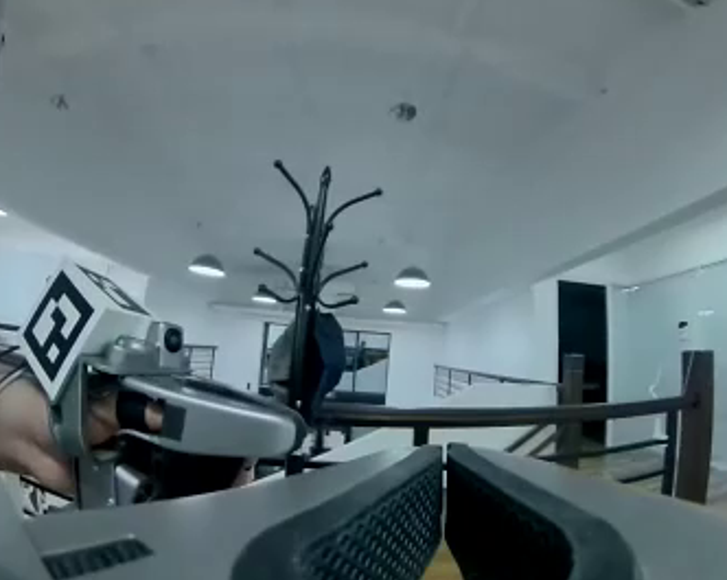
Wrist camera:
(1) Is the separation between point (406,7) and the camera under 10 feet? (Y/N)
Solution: Y
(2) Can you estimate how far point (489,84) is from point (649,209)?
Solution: 5.9 feet
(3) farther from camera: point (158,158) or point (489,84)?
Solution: point (158,158)
